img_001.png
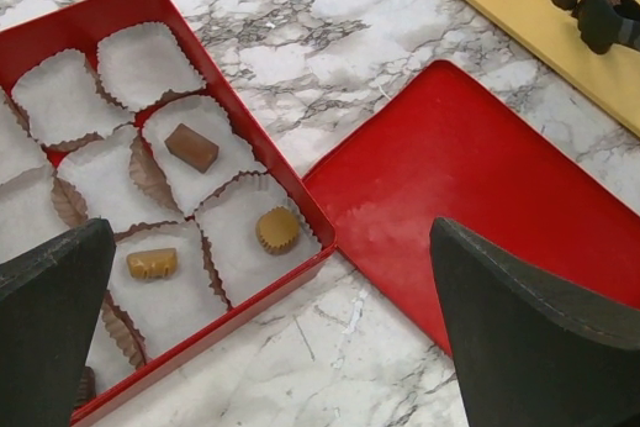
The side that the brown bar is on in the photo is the left.
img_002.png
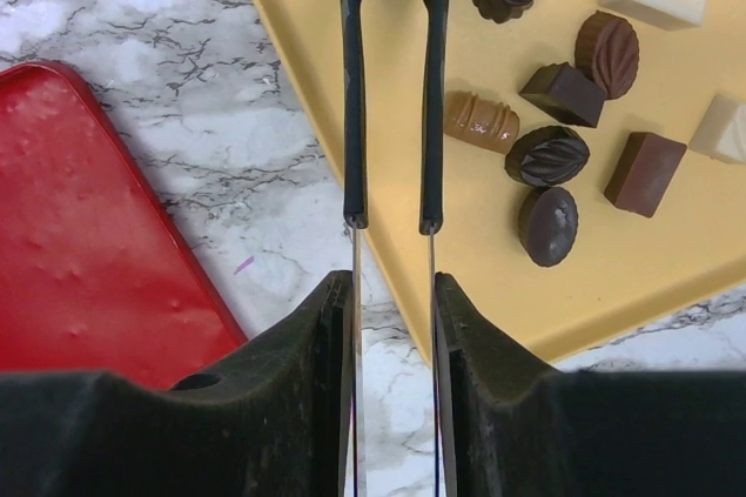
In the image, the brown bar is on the right.
